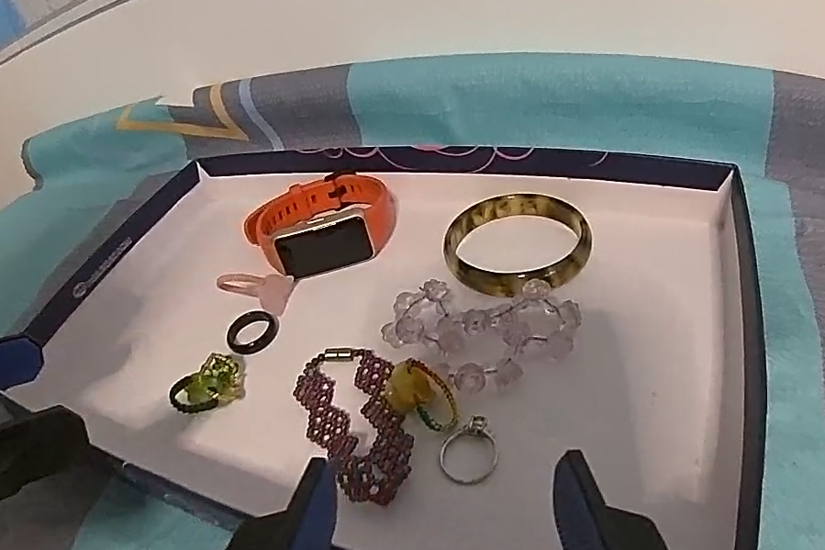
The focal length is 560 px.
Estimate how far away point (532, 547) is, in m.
0.146
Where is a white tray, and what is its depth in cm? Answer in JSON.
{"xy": [650, 390], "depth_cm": 17.5}
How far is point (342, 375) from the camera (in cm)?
20.3
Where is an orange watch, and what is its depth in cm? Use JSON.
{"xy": [328, 224], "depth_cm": 23.2}
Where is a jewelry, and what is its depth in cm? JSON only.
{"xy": [364, 477], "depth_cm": 16.9}
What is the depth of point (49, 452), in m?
0.123
